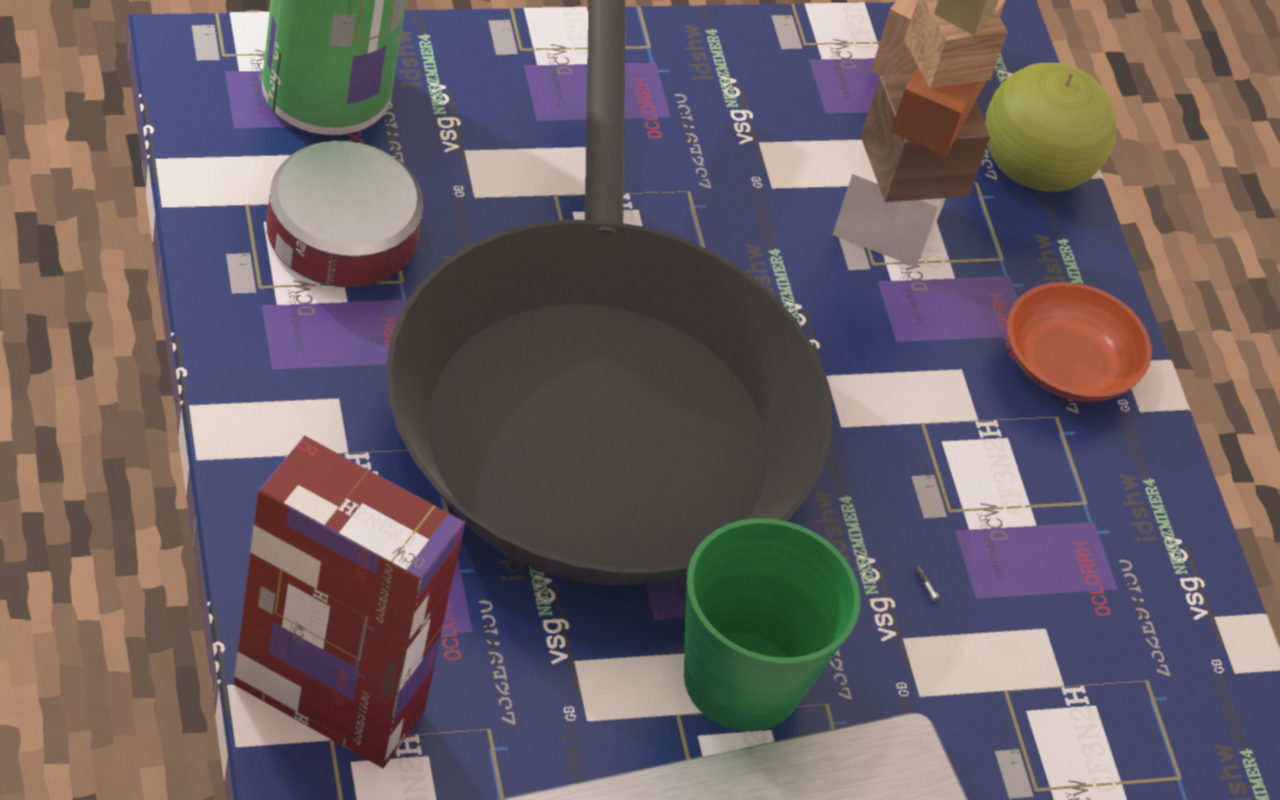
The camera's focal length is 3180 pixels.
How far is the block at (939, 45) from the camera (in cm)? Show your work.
Actual size: about 5.3 cm
Edges: (904, 39), (998, 55)
Size in pixels = sqrt((998 - 904)^2 + (55 - 39)^2) = 95 px
Depth = focal length * actual size / size in pixels = 3180 * 5.3 / 95 = 177.4 cm
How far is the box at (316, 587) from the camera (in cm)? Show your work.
Actual size: about 10.5 cm
Edges: (250, 551), (436, 652)
Size in pixels = sqrt((436 - 250)^2 + (652 - 551)^2) = 212 px
Depth = focal length * actual size / size in pixels = 3180 * 10.5 / 212 = 157.5 cm
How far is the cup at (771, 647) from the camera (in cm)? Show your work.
Actual size: about 10.5 cm
Edges: (768, 727), (776, 520)
Size in pixels = sqrt((776 - 768)^2 + (727 - 520)^2) = 207 px
Depth = focal length * actual size / size in pixels = 3180 * 10.5 / 207 = 161.3 cm
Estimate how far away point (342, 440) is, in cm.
169.1
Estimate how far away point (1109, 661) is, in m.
1.685
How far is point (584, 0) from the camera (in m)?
3.094
